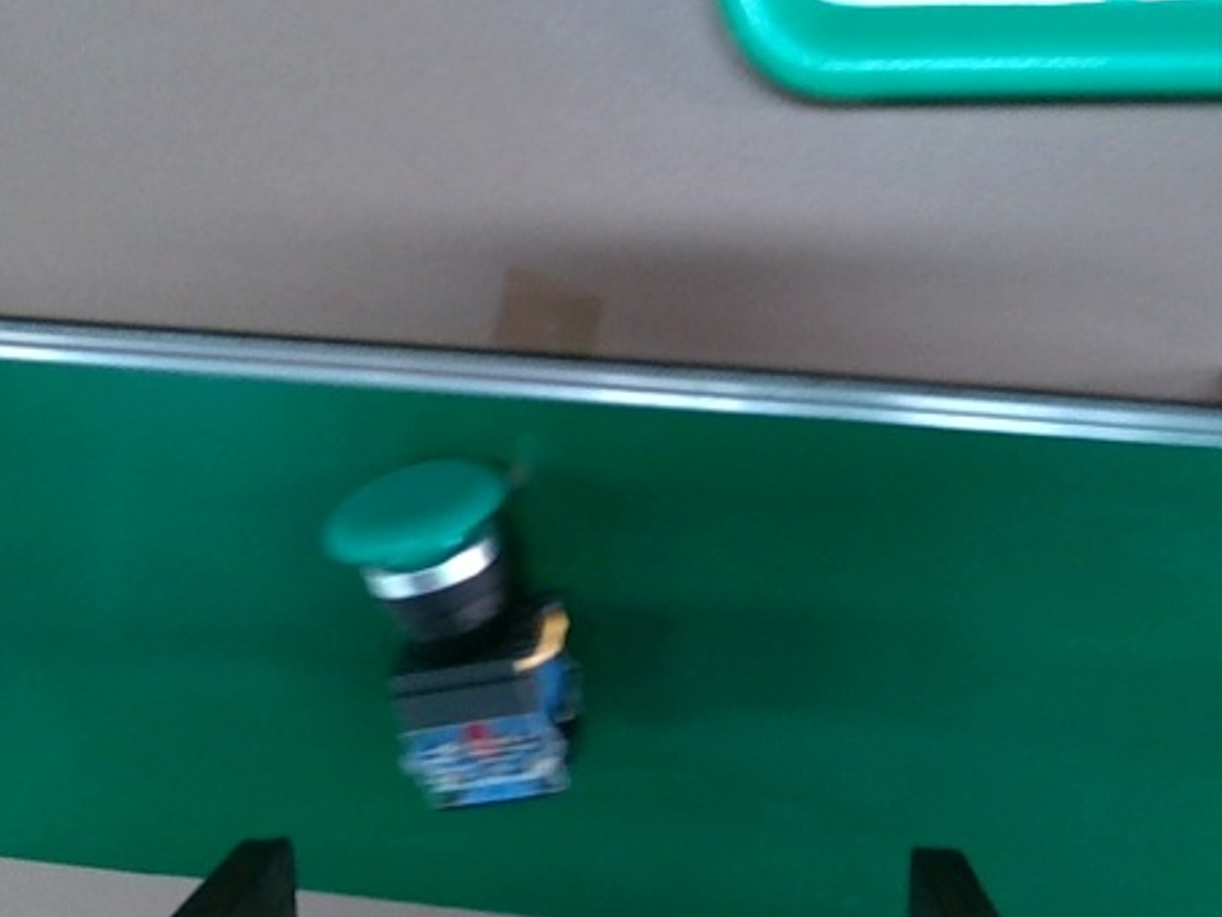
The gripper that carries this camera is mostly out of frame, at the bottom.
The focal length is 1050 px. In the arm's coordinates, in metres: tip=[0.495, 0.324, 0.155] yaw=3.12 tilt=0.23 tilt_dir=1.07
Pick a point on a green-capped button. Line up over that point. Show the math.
Green-capped button: at (417, 515)
Going straight down, the gripper lands at: (670, 625)
Offset right in the picture ≈ -0.054 m
Offset up in the picture ≈ 0.032 m
Picture right, in the arm's axes = (cos(yaw), sin(yaw)) = (cos(3.12), sin(3.12)) = (-1.000, 0.022)
Picture up, in the arm's axes = (-sin(yaw), cos(yaw)) = (-0.022, -1.000)
Move = offset right × picture right + offset up × picture up = -0.054 × (-1.000, 0.022) + 0.032 × (-0.022, -1.000) = (0.053, -0.033) m
Target = tip + move = (0.495, 0.324) + (0.053, -0.033) = (0.548, 0.291) m
Distance to move = √(0.053² + (-0.033)²) = 0.062 m
Already lined up (within 0.02 m)? 0.062 ≥ 0.02, so no
